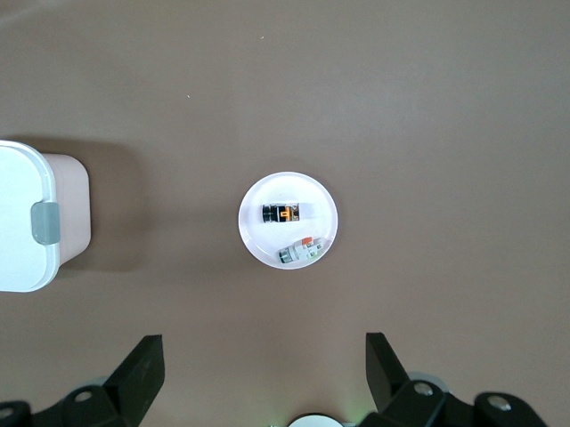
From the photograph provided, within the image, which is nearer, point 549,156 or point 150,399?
point 150,399

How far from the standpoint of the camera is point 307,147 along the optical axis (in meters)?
0.631

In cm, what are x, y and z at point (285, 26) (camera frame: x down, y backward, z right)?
(-32.8, -59.5, -0.2)

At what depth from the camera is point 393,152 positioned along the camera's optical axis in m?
0.624

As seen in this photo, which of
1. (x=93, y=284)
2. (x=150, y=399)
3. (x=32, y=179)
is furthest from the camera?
(x=93, y=284)

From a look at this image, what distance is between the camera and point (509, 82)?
59.2cm

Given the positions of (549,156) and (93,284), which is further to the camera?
(93,284)

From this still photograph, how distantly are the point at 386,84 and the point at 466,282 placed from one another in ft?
1.320

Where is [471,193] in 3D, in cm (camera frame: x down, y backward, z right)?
(-3.9, -63.0, 34.0)

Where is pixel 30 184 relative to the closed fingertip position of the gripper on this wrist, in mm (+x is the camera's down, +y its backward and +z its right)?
(-105, -342, -369)

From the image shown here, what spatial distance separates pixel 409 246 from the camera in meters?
0.654

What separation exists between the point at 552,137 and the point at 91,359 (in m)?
1.004

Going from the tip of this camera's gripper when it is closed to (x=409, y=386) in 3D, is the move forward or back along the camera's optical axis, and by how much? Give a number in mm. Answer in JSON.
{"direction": "back", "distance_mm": 57}

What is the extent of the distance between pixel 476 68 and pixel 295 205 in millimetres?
395

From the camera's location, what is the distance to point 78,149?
2.135 feet

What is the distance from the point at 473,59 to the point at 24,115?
2.699 feet

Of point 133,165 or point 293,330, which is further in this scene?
point 293,330

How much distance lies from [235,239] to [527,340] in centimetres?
61.0

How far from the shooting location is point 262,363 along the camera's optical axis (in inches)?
28.04

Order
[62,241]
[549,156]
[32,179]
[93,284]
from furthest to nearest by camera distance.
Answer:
[93,284] → [549,156] → [62,241] → [32,179]

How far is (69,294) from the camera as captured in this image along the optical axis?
705mm

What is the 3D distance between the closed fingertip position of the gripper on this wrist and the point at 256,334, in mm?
569

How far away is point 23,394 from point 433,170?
3.221 ft

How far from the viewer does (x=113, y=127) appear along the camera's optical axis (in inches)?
25.22

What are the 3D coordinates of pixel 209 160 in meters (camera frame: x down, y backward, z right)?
(-0.102, -0.644, -0.144)

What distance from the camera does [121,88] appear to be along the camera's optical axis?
62.7 cm

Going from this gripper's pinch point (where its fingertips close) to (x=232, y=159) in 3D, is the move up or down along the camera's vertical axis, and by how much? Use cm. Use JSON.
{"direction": "up", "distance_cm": 16.3}
